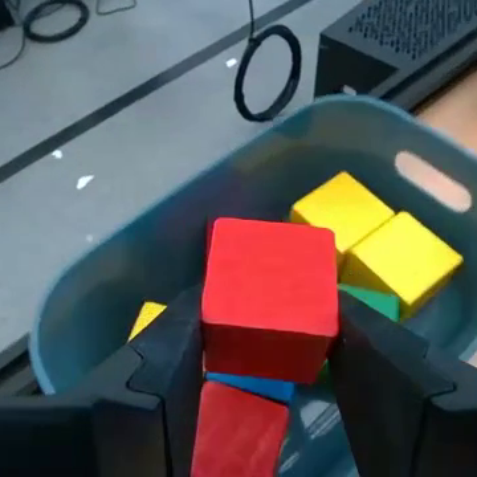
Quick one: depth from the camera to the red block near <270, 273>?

3.9 inches

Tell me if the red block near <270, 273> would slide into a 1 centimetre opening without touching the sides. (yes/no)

no

